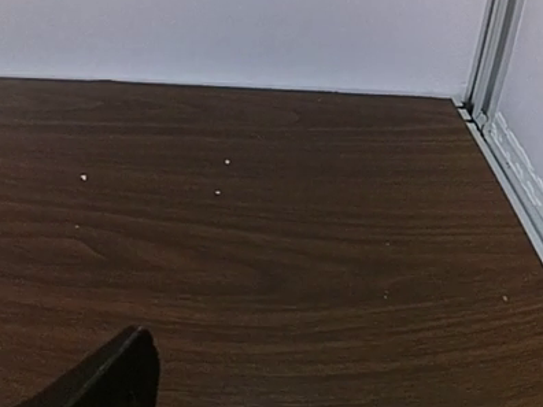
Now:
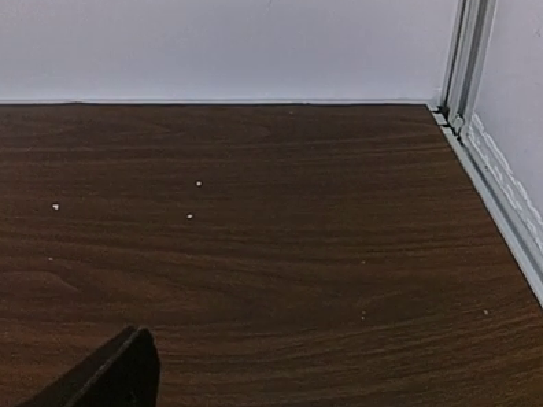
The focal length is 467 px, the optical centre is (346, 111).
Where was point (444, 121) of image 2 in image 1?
[469, 116]
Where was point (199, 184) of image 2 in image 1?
[227, 162]
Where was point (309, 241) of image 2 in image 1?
[334, 222]
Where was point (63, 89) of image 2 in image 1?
[93, 67]
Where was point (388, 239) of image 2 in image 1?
[412, 224]
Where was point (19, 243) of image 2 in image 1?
[46, 210]
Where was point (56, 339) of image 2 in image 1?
[80, 303]
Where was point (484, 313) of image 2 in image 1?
[503, 299]
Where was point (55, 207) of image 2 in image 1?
[83, 178]
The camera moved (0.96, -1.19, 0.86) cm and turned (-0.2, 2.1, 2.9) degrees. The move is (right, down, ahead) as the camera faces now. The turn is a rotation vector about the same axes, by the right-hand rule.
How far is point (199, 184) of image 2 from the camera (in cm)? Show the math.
Same point in image 1: (227, 162)
Lens distortion: too large to triangulate
Depth ≈ 34.4 cm
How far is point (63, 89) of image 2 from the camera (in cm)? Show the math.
Same point in image 1: (93, 67)
Lens distortion: too large to triangulate
Depth ≈ 43.2 cm
